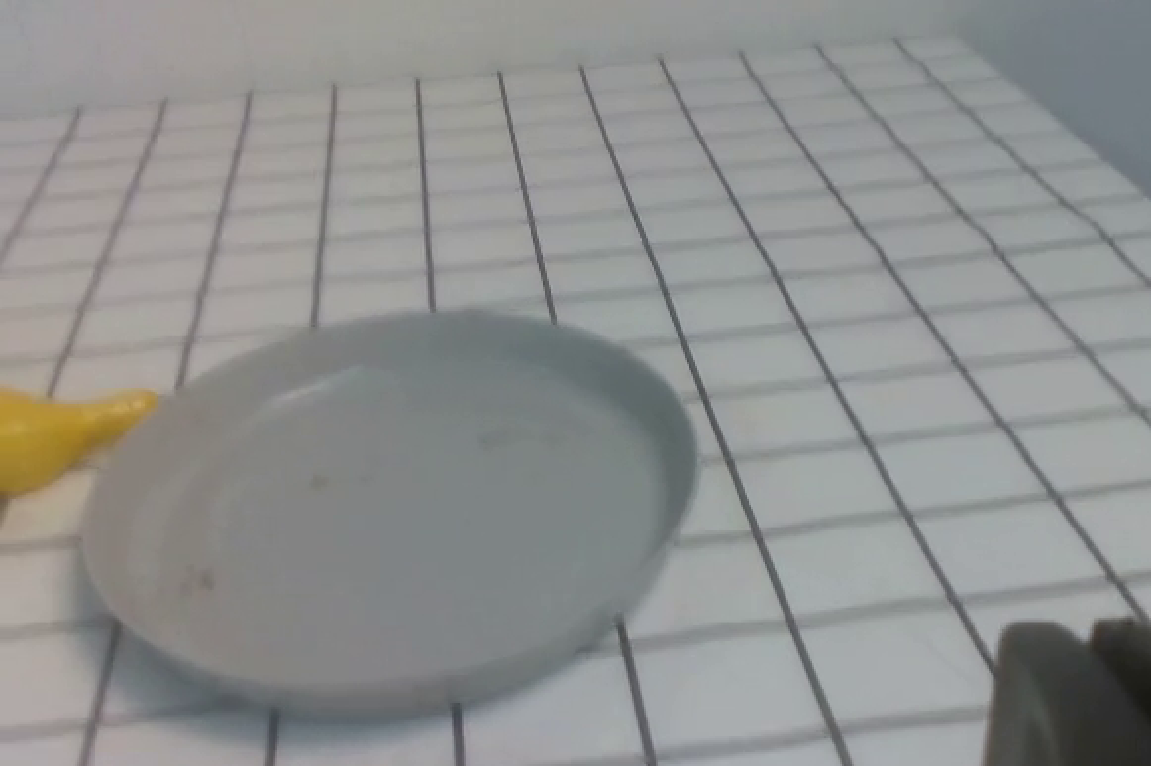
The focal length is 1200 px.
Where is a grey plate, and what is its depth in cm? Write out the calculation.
Position in the image: (389, 515)
Edges: (85, 559), (695, 472)
Apparent size = √((695 − 85)² + (559 − 472)²) = 616 px
Real size ≈ 19.1 cm
Depth = focal length × real size / apparent size = 1200 × 19.1 / 616 = 37.2 cm
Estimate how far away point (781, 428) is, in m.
0.453
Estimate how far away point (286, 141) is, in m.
0.708
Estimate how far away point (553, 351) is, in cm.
46.7
